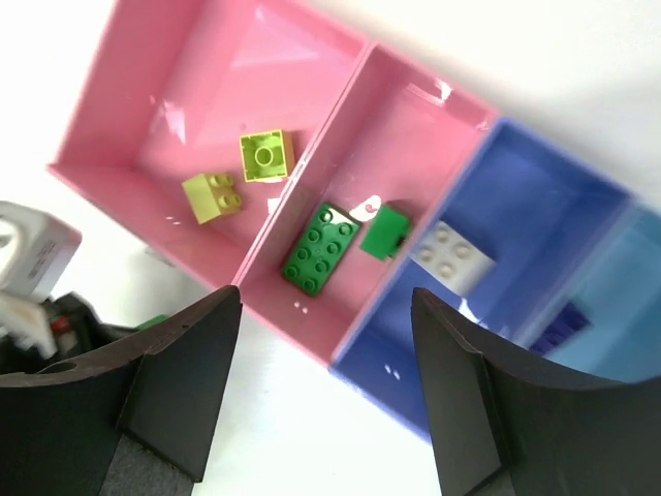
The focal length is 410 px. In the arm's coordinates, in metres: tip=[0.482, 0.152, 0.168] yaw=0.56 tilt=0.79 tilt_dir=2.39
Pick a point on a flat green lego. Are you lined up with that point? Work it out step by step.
Flat green lego: at (321, 248)
Going straight down, the gripper lands at: (377, 256)
Offset right in the image ≈ -0.044 m
Offset up in the image ≈ 0.002 m
Image right, in the arm's axes = (cos(yaw), sin(yaw)) = (cos(0.56), sin(0.56)) = (0.847, 0.531)
Image up, in the arm's axes = (-sin(yaw), cos(yaw)) = (-0.531, 0.847)
Move = offset right · image right + offset up · image up = -0.044 · (0.847, 0.531) + 0.002 · (-0.531, 0.847) = (-0.038, -0.022) m
Goal = tip + move = (0.482, 0.152) + (-0.038, -0.022) = (0.444, 0.130) m
Length of the move = √((-0.038)² + (-0.022)²) = 0.044 m
Lined up (within 0.02 m)? 0.044 ≥ 0.02, so no
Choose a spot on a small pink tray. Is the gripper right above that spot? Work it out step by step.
Small pink tray: at (413, 133)
Going straight down, the gripper lands at: (377, 256)
Offset right in the image ≈ 0.019 m
Offset up in the image ≈ 0.080 m
Image right, in the arm's axes = (cos(yaw), sin(yaw)) = (cos(0.56), sin(0.56)) = (0.847, 0.531)
Image up, in the arm's axes = (-sin(yaw), cos(yaw)) = (-0.531, 0.847)
Move = offset right · image right + offset up · image up = 0.019 · (0.847, 0.531) + 0.080 · (-0.531, 0.847) = (-0.026, 0.078) m
Goal = tip + move = (0.482, 0.152) + (-0.026, 0.078) = (0.456, 0.230) m
Length of the move = √((-0.026)² + 0.078²) = 0.082 m
Lined up (within 0.02 m)? 0.082 ≥ 0.02, so no
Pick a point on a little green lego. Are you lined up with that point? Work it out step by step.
Little green lego: at (386, 229)
Going straight down, the gripper lands at: (377, 256)
Offset right in the image ≈ 0.006 m
Offset up in the image ≈ 0.017 m
Image right, in the arm's axes = (cos(yaw), sin(yaw)) = (cos(0.56), sin(0.56)) = (0.847, 0.531)
Image up, in the arm's axes = (-sin(yaw), cos(yaw)) = (-0.531, 0.847)
Move = offset right · image right + offset up · image up = 0.006 · (0.847, 0.531) + 0.017 · (-0.531, 0.847) = (-0.004, 0.018) m
Goal = tip + move = (0.482, 0.152) + (-0.004, 0.018) = (0.478, 0.170) m
Length of the move = √((-0.004)² + 0.018²) = 0.018 m
Lined up (within 0.02 m)? 0.018 < 0.02, so yes
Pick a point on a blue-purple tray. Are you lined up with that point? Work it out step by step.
Blue-purple tray: at (527, 216)
Going straight down, the gripper lands at: (377, 256)
Offset right in the image ≈ 0.094 m
Offset up in the image ≈ 0.025 m
Image right, in the arm's axes = (cos(yaw), sin(yaw)) = (cos(0.56), sin(0.56)) = (0.847, 0.531)
Image up, in the arm's axes = (-sin(yaw), cos(yaw)) = (-0.531, 0.847)
Move = offset right · image right + offset up · image up = 0.094 · (0.847, 0.531) + 0.025 · (-0.531, 0.847) = (0.066, 0.071) m
Goal = tip + move = (0.482, 0.152) + (0.066, 0.071) = (0.548, 0.223) m
Length of the move = √(0.066² + 0.071²) = 0.097 m
Lined up (within 0.02 m)? 0.097 ≥ 0.02, so no
